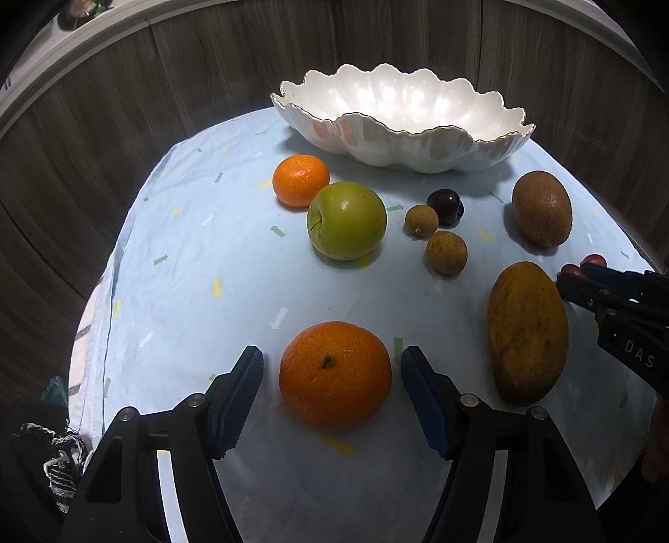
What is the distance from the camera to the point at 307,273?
157mm

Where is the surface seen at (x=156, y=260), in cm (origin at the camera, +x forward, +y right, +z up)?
(17.5, -14.3, 1.9)

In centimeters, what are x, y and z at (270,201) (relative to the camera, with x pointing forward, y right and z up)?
(20.2, -5.0, 6.8)

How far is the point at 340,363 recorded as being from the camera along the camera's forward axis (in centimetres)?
8.8

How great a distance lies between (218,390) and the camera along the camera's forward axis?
0.07m

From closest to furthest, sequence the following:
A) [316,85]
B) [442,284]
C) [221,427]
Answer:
[221,427], [442,284], [316,85]

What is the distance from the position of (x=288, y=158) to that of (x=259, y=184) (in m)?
0.05

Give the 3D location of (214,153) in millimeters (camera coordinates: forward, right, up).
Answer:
(276, -151, 168)

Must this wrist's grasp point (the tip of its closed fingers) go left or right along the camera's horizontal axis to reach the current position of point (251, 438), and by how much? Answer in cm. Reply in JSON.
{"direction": "left", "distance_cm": 3.8}

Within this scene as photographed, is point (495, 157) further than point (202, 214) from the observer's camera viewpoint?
No

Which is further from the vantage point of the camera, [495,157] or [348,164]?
[348,164]

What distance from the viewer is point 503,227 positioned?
0.545ft

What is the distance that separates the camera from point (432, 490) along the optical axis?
8.0 centimetres

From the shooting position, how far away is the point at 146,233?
19.7cm

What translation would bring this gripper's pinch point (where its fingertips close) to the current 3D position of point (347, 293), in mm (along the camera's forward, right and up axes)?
(16, 10, 29)

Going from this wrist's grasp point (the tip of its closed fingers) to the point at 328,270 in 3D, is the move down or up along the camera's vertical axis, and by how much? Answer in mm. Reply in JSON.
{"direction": "up", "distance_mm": 43}

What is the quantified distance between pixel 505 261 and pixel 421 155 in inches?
3.77

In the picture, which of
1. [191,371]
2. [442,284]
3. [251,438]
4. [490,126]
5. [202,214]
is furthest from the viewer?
[490,126]

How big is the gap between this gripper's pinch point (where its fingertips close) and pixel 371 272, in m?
0.05

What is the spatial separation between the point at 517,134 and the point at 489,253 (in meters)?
0.10

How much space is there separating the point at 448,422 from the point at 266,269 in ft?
0.44

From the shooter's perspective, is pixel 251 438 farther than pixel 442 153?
No

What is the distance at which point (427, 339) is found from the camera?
0.411ft

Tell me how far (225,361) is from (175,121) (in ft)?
1.59

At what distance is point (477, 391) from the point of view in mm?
105

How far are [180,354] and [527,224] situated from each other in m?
0.24

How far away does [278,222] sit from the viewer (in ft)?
0.61
